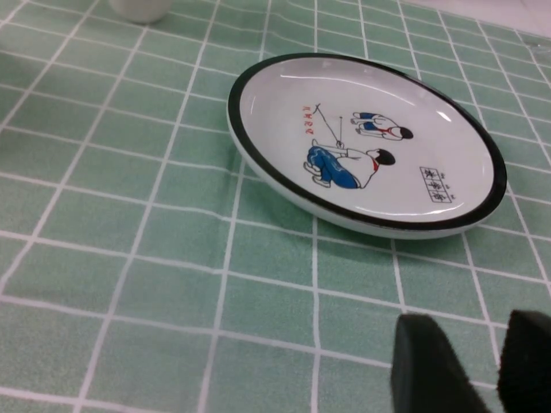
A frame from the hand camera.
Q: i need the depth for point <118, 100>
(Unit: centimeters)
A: Around 35 cm
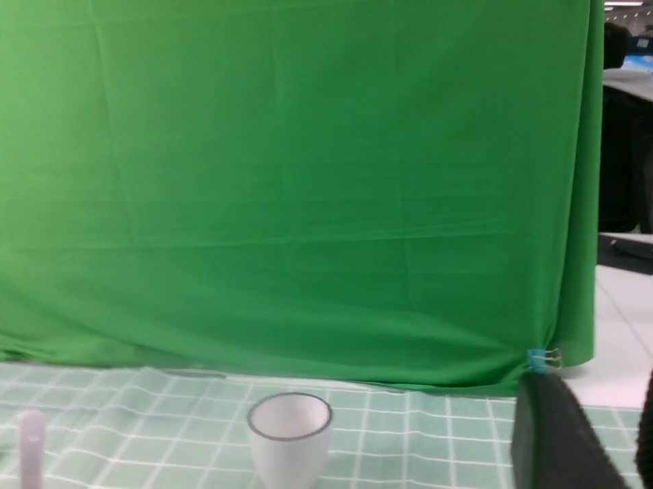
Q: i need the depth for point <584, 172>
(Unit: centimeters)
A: Around 68 cm
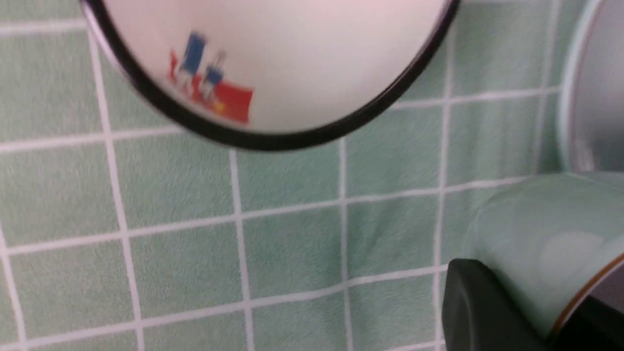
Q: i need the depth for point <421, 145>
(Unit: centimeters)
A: Around 21 cm
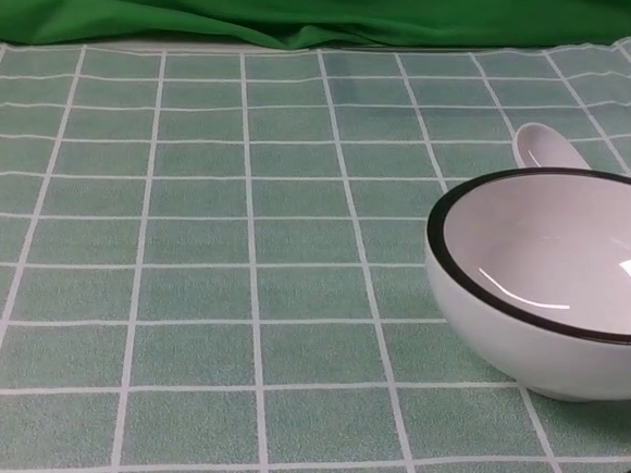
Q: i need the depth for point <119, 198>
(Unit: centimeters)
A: Around 45 cm
